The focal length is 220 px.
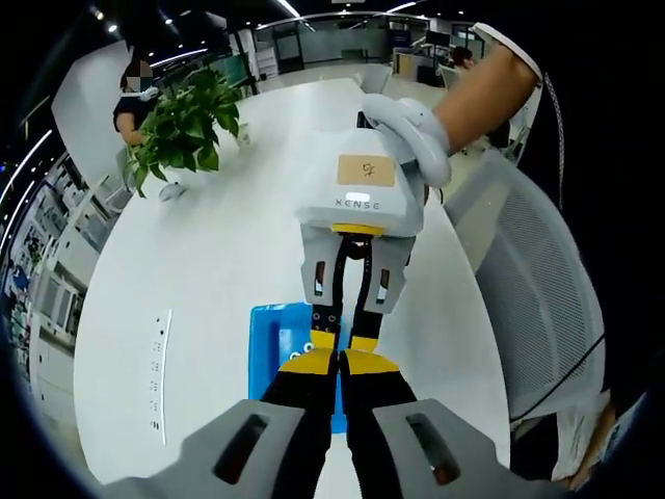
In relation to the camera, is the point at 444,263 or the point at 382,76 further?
the point at 382,76

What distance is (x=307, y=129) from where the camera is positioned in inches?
27.32

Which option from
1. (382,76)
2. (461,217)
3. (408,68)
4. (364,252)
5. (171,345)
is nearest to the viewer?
(364,252)

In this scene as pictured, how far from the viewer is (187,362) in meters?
0.276

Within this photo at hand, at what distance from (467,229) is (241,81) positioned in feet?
5.878

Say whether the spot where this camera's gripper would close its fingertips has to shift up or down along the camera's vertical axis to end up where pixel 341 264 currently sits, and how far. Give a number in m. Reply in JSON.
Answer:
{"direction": "up", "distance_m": 0.047}

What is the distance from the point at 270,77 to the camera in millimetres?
4830

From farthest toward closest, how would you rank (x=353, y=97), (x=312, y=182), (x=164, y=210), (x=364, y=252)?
(x=353, y=97) > (x=164, y=210) > (x=364, y=252) > (x=312, y=182)

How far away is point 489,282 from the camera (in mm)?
343

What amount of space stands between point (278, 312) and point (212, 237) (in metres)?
0.273

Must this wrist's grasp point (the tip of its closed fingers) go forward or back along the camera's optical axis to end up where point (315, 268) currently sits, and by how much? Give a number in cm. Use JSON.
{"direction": "forward", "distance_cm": 5.0}

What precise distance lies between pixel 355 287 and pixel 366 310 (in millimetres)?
177

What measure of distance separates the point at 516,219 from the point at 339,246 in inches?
12.84

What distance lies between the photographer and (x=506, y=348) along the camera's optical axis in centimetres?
26.6

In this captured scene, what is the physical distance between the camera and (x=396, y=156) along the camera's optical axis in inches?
3.76

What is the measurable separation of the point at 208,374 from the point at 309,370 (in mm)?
306

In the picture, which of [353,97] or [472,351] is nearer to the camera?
[472,351]

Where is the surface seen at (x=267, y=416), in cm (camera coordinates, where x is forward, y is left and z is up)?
(4.9, 2.1, -4.9)

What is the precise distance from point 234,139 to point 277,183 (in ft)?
1.513

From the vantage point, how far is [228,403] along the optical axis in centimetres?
23.9

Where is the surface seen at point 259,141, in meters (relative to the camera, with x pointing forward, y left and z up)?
(0.687, 0.280, 0.390)

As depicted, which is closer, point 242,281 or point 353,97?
point 242,281

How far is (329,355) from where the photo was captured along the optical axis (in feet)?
0.348

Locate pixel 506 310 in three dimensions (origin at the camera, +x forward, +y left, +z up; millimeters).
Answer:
(286, -294, -104)

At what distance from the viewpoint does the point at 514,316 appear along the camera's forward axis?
0.265 metres

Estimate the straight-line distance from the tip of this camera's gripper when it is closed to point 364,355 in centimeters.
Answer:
1.8

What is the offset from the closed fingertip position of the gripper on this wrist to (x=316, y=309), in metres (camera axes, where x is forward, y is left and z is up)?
(0.051, 0.020, 0.012)
